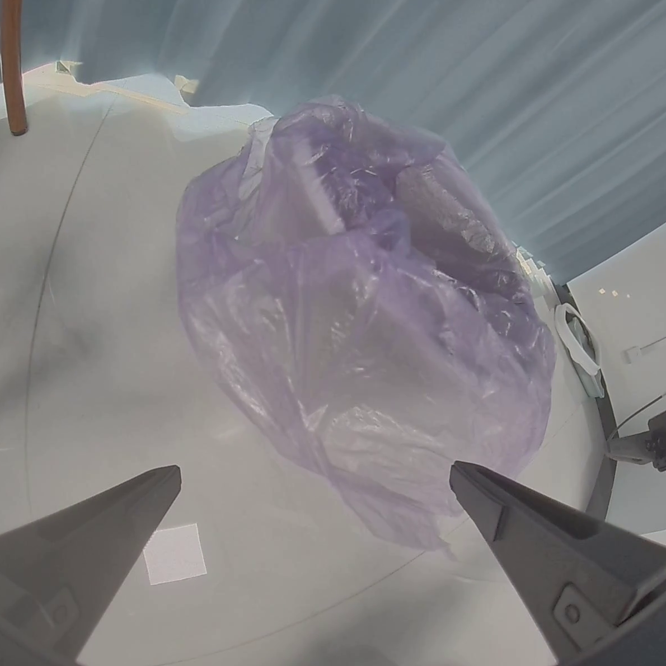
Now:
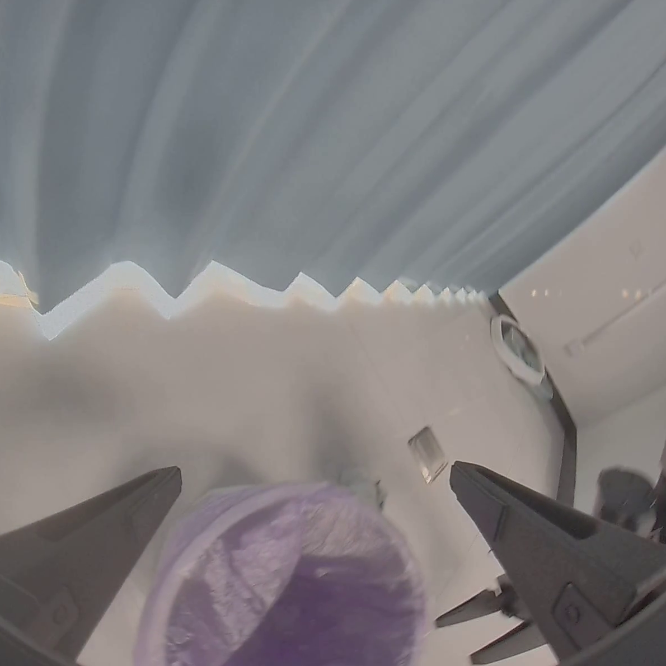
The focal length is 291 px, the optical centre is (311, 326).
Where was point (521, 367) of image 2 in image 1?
[581, 355]
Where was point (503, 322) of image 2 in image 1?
[568, 311]
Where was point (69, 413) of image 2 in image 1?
[188, 176]
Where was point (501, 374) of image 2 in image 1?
[559, 350]
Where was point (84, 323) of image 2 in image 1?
[214, 136]
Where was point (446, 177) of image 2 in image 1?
[531, 99]
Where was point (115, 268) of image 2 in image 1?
[248, 107]
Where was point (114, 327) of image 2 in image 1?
[238, 147]
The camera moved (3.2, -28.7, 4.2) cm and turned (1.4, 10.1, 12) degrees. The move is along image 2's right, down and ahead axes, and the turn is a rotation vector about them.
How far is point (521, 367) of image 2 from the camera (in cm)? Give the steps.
Same point in image 1: (581, 355)
Lens distortion: too large to triangulate
Estimated depth ≈ 119.4 cm
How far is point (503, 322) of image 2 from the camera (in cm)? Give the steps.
Same point in image 1: (568, 311)
Lens distortion: too large to triangulate
Estimated depth ≈ 142.2 cm
